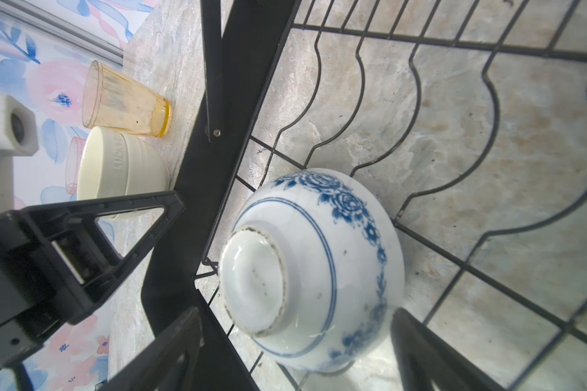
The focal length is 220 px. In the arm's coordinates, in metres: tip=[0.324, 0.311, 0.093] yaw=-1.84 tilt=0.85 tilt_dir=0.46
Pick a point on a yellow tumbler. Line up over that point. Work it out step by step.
Yellow tumbler: at (125, 101)
Where the gripper would land: (359, 283)
Gap right in the picture ≈ -0.285 m
Gap up in the picture ≈ 0.195 m
Picture right, in the arm's axes = (cos(yaw), sin(yaw)) = (cos(-1.84), sin(-1.84)) = (-0.266, -0.964)
Picture up, in the arm's axes = (-sin(yaw), cos(yaw)) = (0.964, -0.266)
Move = gap right × picture right + gap up × picture up = -0.285 × (-0.266, -0.964) + 0.195 × (0.964, -0.266) = (0.264, 0.223) m
Target = tip + move = (0.324, 0.311) + (0.264, 0.223) = (0.588, 0.534) m
Distance to move = √(0.264² + 0.223²) = 0.346 m
Lined up already (within 0.02 m)? 0.346 ≥ 0.02, so no
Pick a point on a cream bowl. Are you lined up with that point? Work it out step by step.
Cream bowl: at (121, 169)
Where the gripper would land: (359, 283)
Gap right in the picture ≈ -0.259 m
Gap up in the picture ≈ 0.103 m
Picture right, in the arm's axes = (cos(yaw), sin(yaw)) = (cos(-1.84), sin(-1.84)) = (-0.266, -0.964)
Picture up, in the arm's axes = (-sin(yaw), cos(yaw)) = (0.964, -0.266)
Move = gap right × picture right + gap up × picture up = -0.259 × (-0.266, -0.964) + 0.103 × (0.964, -0.266) = (0.168, 0.222) m
Target = tip + move = (0.324, 0.311) + (0.168, 0.222) = (0.492, 0.533) m
Distance to move = √(0.168² + 0.222²) = 0.278 m
Lined up (within 0.02 m)? 0.278 ≥ 0.02, so no
